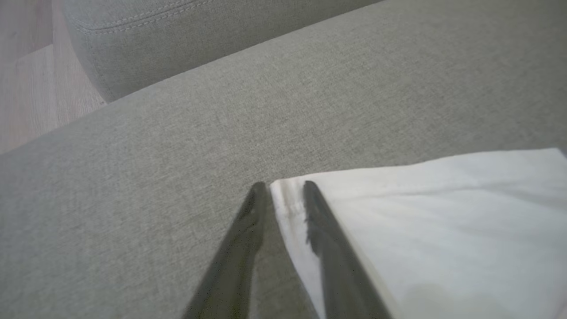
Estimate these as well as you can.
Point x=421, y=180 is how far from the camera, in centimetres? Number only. 10.2
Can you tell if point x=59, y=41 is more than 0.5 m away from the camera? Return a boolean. true
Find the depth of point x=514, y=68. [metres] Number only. 0.127
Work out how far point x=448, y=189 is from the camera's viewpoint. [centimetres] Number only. 9.9
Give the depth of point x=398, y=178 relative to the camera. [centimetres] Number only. 10.3
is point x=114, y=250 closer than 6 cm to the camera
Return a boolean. false
